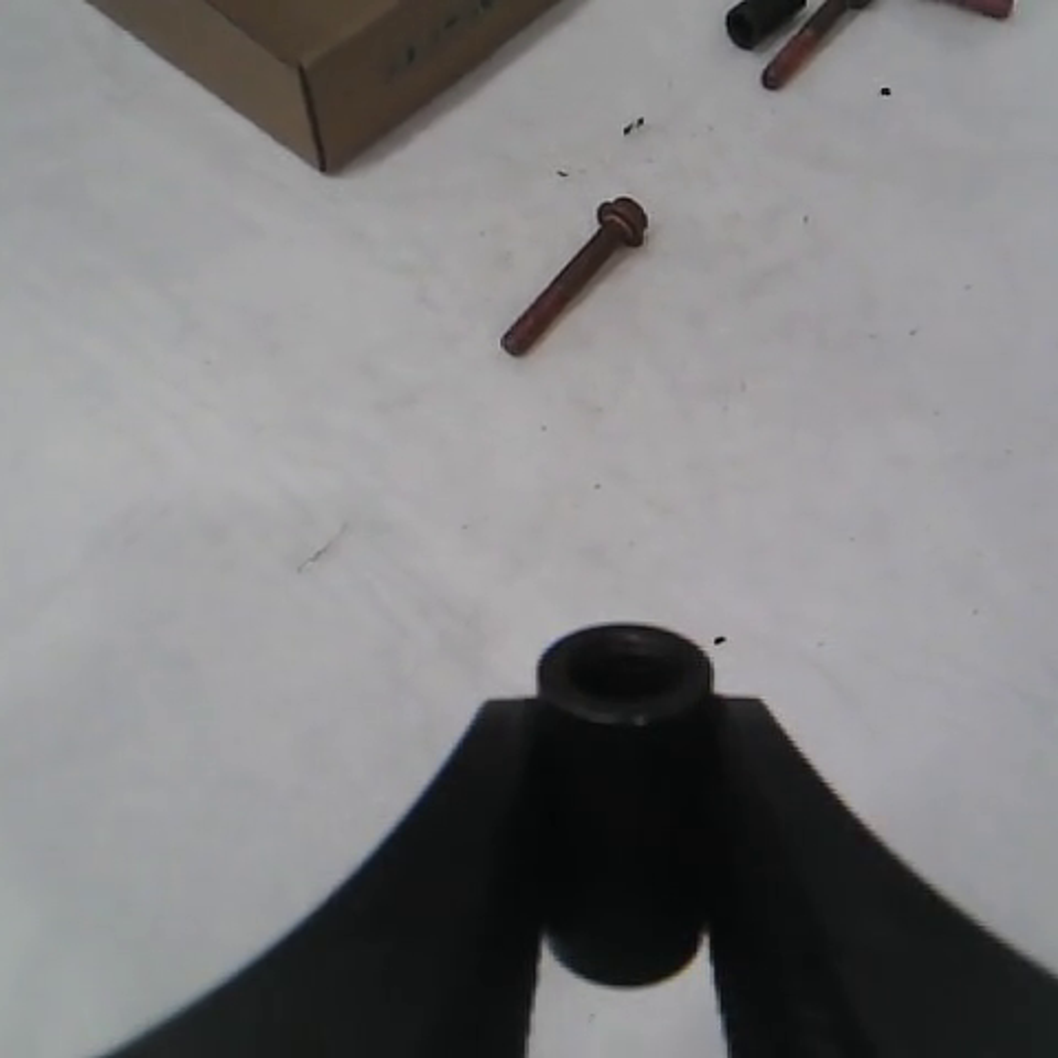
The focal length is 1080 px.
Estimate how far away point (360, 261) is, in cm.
40.1
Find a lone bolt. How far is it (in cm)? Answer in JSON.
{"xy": [576, 276], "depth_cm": 39.4}
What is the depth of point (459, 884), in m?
0.080
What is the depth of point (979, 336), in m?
0.406
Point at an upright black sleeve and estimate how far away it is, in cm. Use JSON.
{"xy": [622, 675], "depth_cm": 11.7}
